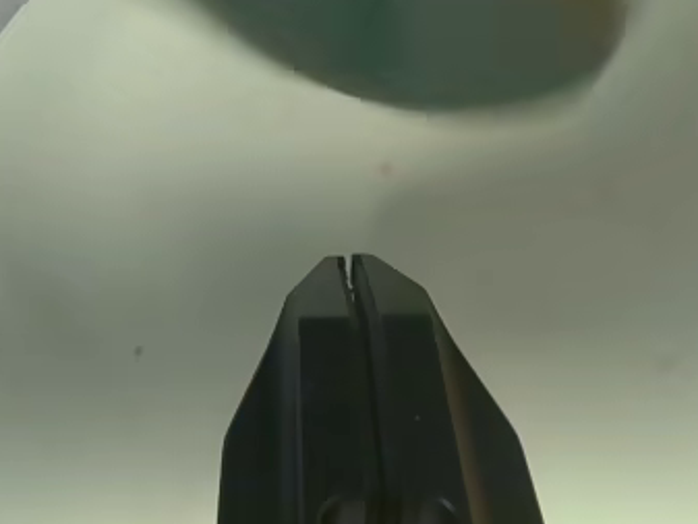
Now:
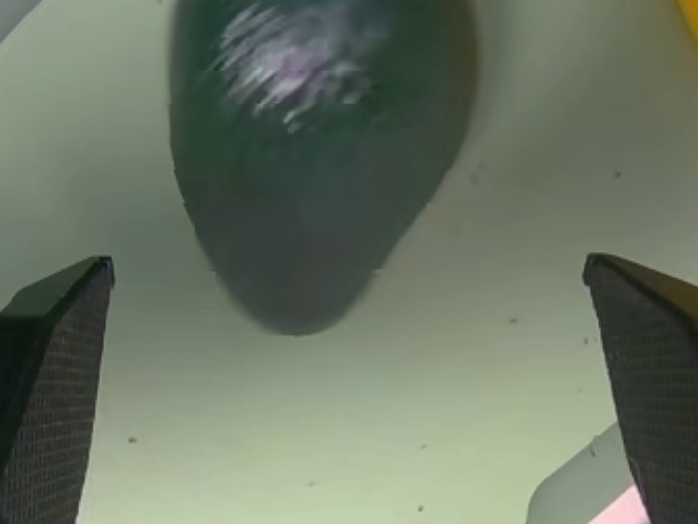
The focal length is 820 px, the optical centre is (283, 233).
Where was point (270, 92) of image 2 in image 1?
moved
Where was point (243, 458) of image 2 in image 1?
out of view
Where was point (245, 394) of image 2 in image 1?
hidden
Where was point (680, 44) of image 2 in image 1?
out of view
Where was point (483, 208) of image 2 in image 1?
[618, 224]
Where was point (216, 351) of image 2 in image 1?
hidden
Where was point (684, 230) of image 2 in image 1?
out of view
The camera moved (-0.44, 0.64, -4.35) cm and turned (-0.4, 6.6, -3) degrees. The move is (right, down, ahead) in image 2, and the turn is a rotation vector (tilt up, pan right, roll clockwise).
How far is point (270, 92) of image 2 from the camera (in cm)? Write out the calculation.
Same point in image 1: it moved, so can't triangulate
Depth ≈ 16.3 cm
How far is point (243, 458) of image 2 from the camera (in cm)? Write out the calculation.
Same point in image 1: out of view, so can't triangulate
Depth ≈ 21.3 cm
